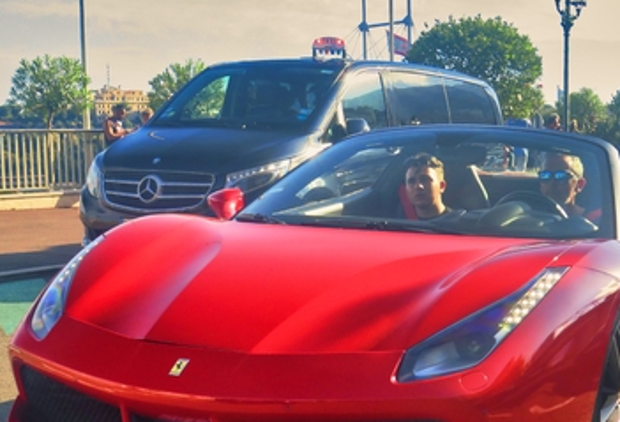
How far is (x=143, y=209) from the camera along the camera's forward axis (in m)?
9.40

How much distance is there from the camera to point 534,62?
261 feet

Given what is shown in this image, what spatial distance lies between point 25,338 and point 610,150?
96.5 inches

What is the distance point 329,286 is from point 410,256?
0.37 m

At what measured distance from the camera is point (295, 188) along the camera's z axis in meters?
4.98

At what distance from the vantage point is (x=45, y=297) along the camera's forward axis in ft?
13.6

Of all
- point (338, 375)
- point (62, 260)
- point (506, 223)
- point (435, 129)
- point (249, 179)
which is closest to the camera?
point (338, 375)

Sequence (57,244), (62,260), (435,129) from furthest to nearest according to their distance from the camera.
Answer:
(57,244), (62,260), (435,129)

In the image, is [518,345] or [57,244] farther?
[57,244]

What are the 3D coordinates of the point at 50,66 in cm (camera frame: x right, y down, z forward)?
(-651, -363, 3013)

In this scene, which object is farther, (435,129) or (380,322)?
(435,129)

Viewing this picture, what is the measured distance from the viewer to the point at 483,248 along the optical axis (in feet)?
13.2

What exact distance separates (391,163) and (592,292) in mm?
1519

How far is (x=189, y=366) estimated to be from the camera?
3383 mm

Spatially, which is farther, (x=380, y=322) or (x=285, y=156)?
(x=285, y=156)

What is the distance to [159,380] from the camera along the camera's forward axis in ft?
11.0

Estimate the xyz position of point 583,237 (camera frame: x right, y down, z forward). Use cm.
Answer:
(102, 10, 432)

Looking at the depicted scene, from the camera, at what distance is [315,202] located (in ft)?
15.9

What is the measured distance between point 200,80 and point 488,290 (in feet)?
25.7

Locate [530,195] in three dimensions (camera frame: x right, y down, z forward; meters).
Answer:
(0.88, -0.06, 4.67)

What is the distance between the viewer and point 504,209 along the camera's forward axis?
4498 millimetres

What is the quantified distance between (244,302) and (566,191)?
65.3 inches

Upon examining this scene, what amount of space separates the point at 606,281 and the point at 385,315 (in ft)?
2.78
